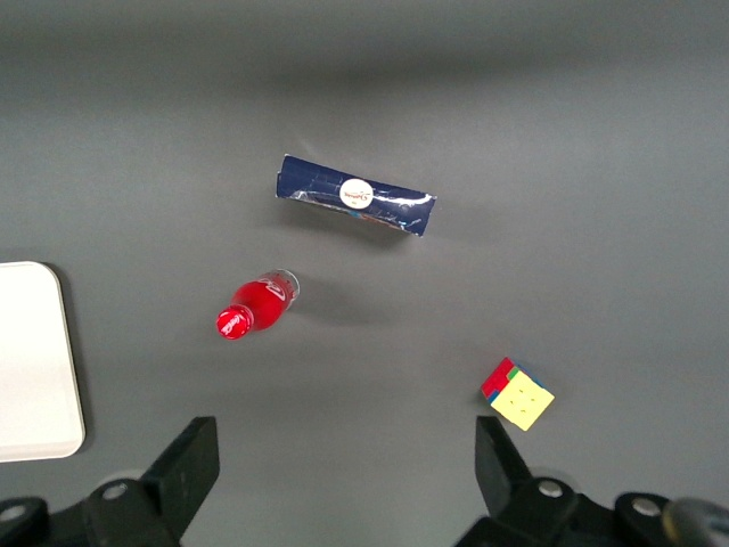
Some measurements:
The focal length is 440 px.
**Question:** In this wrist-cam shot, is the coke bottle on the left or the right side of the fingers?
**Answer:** Looks like left.

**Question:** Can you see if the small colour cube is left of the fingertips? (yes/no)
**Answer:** No

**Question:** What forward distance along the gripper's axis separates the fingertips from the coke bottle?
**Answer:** Approx. 27.6 cm.

